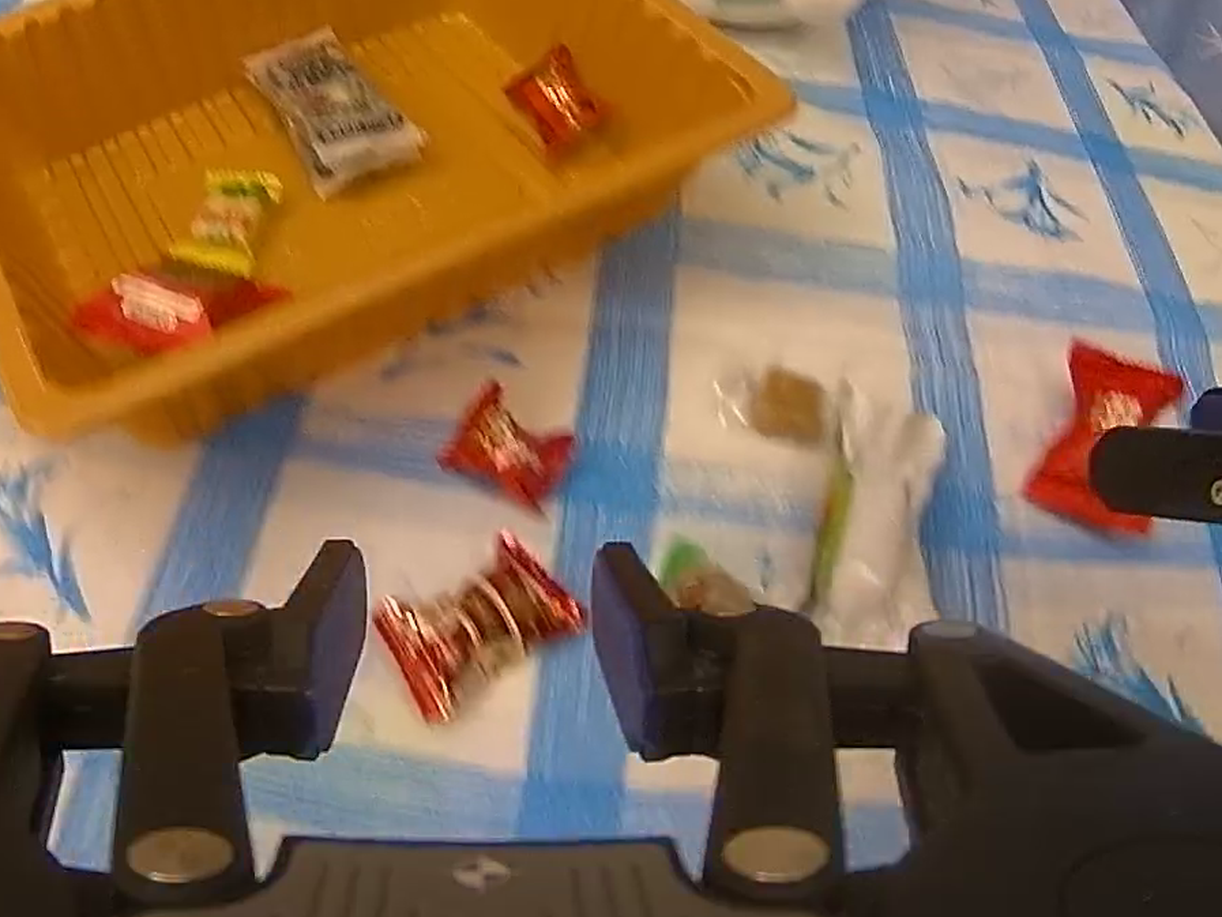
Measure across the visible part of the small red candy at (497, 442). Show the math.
Physical span ≈ 3.7 cm
Opposite edges: (461, 419), (560, 482)
Span in pixels = √((560 - 461)² + (482 - 419)²) = 117 px
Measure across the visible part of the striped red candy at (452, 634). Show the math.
Physical span ≈ 5.0 cm
Opposite edges: (399, 672), (547, 569)
Span in pixels = √((547 - 399)² + (672 - 569)²) = 180 px
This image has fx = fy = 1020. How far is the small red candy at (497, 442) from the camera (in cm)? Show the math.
Depth = focal length × physical span / span in pixels = 1020 × 3.7 / 117 = 32.3 cm
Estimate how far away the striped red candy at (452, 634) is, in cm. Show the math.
Depth = focal length × physical span / span in pixels = 1020 × 5.0 / 180 = 28.3 cm
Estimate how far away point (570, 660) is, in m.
0.273
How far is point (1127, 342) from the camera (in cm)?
35.3
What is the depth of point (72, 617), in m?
0.275
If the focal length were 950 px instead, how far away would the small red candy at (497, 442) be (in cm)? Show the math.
Depth = focal length × physical span / span in pixels = 950 × 3.7 / 117 = 30.0 cm
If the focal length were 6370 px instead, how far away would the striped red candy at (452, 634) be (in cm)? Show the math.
Depth = focal length × physical span / span in pixels = 6370 × 5.0 / 180 = 176.9 cm
